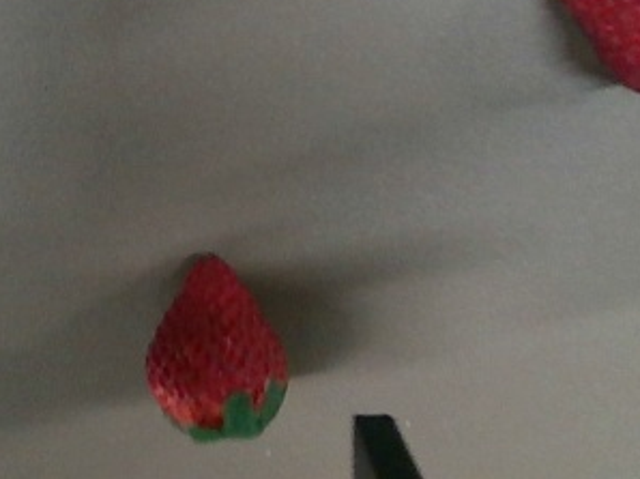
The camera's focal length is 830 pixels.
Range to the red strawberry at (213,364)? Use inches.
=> 6.9 in
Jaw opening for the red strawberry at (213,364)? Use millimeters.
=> 29 mm
